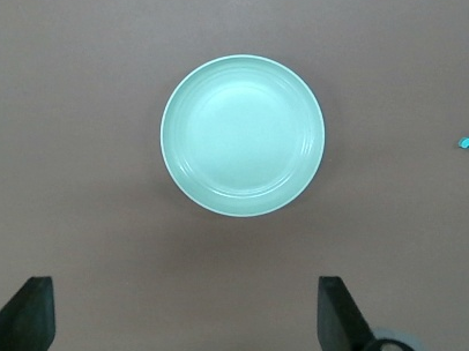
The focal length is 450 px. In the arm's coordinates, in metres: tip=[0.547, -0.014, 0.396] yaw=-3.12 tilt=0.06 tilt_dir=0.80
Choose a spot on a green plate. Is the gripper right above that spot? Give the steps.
Green plate: pixel (243, 124)
Spot straight below the gripper: (220, 125)
Gap right in the image ≈ 0.029 m
Gap up in the image ≈ 0.001 m
Image right, in the arm's axes = (cos(yaw), sin(yaw)) = (cos(-3.12), sin(-3.12)) = (-1.000, -0.022)
Image up, in the arm's axes = (-sin(yaw), cos(yaw)) = (0.022, -1.000)
Move = gap right × image right + gap up × image up = 0.029 × (-1.000, -0.022) + 0.001 × (0.022, -1.000) = (-0.029, -0.002) m
New position = tip + move = (0.547, -0.014) + (-0.029, -0.002) = (0.518, -0.016) m
Distance to move = √((-0.029)² + (-0.002)²) = 0.029 m
Lined up (within 0.02 m)? 0.029 ≥ 0.02, so no
